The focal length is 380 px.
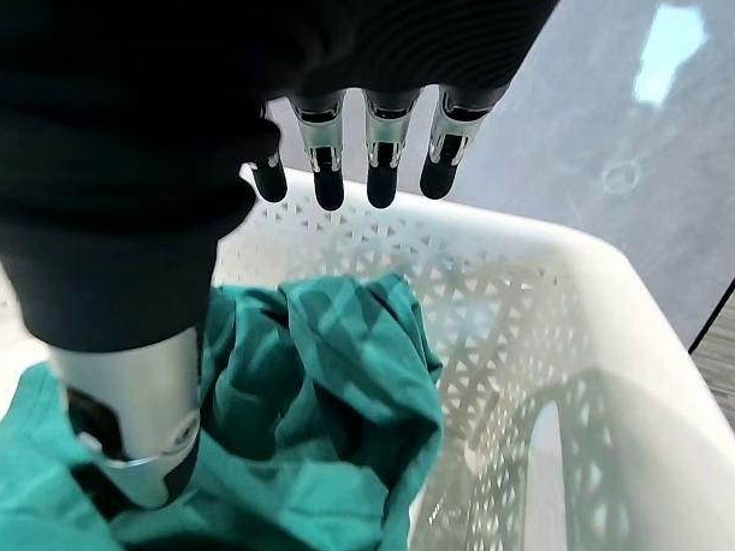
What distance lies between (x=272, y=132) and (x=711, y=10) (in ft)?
1.631

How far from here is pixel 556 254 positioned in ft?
0.690

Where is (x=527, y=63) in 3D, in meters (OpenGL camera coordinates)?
(0.168, 0.224, -0.422)

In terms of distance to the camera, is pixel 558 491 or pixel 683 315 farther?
pixel 683 315

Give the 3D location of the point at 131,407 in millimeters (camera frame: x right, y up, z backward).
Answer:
(-40, -22, -62)

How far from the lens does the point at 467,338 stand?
9.71 inches

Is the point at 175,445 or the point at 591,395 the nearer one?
the point at 175,445

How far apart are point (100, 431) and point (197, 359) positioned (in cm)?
2.0

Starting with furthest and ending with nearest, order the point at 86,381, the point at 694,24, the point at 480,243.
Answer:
the point at 694,24
the point at 480,243
the point at 86,381

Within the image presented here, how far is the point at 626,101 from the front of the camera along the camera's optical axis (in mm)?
410

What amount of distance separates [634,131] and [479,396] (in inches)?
13.71

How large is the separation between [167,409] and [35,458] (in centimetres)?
4.5

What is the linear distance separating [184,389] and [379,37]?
7.5 cm

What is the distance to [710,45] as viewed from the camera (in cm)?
37.3

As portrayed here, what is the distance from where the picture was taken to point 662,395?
5.05 inches

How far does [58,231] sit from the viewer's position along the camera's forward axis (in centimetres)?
4.1

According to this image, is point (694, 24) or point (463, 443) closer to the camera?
point (463, 443)

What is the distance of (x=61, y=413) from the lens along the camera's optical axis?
89 millimetres

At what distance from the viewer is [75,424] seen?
0.204 ft

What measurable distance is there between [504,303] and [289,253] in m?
0.149

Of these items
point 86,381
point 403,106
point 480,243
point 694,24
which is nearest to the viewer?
point 86,381

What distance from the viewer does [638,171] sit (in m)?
0.429

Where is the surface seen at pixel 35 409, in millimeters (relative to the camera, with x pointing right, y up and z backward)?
(-86, -35, -94)
